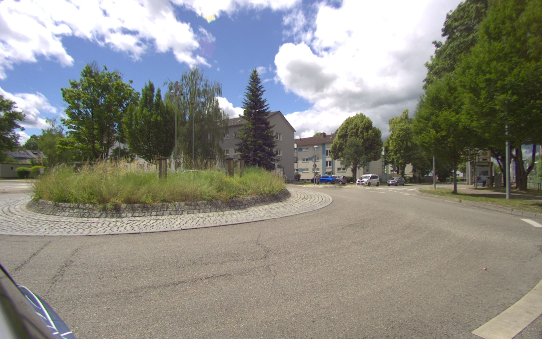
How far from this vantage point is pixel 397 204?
42.6ft

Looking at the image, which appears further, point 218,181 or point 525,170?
point 525,170

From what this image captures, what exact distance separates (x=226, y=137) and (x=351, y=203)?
98.0ft

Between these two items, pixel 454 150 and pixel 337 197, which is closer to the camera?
pixel 337 197

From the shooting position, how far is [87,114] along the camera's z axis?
1617 inches

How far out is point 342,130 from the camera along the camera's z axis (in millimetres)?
57653

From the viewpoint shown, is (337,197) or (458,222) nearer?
(458,222)

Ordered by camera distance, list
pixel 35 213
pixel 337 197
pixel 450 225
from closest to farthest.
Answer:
pixel 450 225, pixel 35 213, pixel 337 197

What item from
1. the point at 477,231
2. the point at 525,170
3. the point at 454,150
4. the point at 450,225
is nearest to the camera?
the point at 477,231

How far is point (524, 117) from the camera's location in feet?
30.4

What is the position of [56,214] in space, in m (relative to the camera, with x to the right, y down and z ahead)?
(-6.81, 1.44, 9.12)

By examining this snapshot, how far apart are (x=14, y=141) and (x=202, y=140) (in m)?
36.5

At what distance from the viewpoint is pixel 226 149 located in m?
49.8

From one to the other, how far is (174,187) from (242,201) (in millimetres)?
2496

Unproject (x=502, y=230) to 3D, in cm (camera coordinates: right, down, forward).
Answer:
(599, 152, 718)

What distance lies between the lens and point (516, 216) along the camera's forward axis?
9.43m

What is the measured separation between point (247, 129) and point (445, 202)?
30849 mm

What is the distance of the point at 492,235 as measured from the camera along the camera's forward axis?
21.6ft

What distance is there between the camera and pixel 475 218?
30.5 feet

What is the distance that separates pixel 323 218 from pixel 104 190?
7360mm

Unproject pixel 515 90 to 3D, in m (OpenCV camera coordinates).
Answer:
(9.26, -2.80, 10.47)

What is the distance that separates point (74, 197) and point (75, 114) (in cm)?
3464

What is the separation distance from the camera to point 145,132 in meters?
27.5
